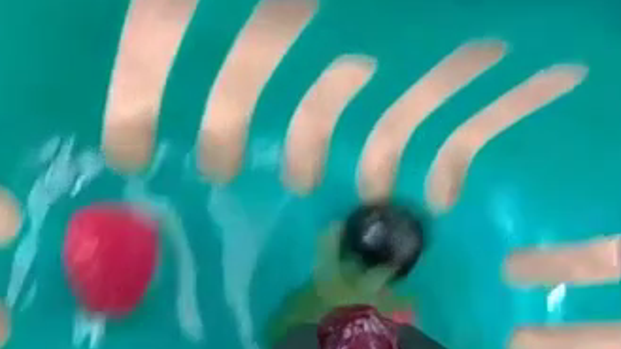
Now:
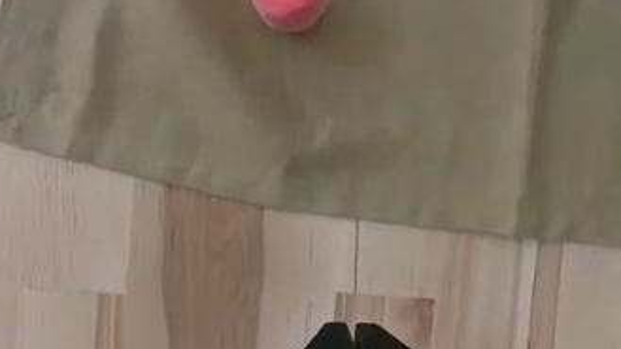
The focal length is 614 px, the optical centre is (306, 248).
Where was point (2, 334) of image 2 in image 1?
out of view
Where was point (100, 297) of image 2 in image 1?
out of view
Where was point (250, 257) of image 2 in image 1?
out of view
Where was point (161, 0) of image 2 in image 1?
out of view
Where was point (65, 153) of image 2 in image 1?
out of view
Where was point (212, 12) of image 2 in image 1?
out of view
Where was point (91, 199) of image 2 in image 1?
out of view
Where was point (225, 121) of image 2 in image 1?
out of view
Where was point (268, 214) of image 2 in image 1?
out of view
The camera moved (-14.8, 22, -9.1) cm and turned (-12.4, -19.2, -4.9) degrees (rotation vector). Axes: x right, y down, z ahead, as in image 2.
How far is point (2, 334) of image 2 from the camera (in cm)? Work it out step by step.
Same point in image 1: out of view, so can't triangulate
Depth by eye ≈ 25.1 cm
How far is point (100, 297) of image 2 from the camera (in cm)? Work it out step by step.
Same point in image 1: out of view, so can't triangulate
Depth by eye ≈ 25.4 cm
